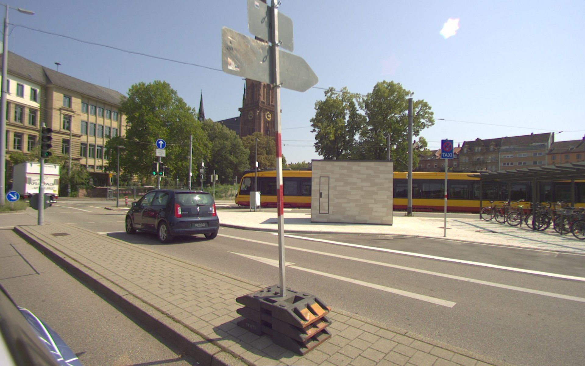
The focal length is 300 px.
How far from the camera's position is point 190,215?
7.55 meters

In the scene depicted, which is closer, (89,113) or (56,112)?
(56,112)

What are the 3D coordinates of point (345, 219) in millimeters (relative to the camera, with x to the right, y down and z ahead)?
(2626, 1663, 13846)

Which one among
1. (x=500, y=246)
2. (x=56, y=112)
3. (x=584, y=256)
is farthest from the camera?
(x=56, y=112)

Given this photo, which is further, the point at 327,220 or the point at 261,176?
the point at 261,176

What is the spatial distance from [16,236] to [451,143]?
14416 mm

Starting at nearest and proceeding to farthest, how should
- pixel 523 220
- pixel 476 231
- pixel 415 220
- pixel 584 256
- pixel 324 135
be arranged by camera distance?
pixel 584 256 < pixel 476 231 < pixel 523 220 < pixel 415 220 < pixel 324 135

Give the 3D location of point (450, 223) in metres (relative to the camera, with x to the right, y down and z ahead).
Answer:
(8.30, 2.07, 15.50)

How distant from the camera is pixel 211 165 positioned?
2539 inches

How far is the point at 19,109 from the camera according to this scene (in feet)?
168

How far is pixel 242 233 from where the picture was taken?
1119cm

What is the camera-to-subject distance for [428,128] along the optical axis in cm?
5141

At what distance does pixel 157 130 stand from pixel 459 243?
52.4m

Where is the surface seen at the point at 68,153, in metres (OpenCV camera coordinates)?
(-41.98, -5.26, 58.04)

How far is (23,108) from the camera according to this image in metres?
51.5

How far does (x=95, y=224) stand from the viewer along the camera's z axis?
1352cm

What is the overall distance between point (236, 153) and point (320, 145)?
20509 mm

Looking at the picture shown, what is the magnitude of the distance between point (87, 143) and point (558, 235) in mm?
72376

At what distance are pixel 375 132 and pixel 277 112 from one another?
55643 mm

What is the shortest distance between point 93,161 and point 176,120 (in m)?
23.4

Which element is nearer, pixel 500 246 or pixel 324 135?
pixel 500 246

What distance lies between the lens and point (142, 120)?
54.2m

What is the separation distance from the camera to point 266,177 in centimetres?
2615
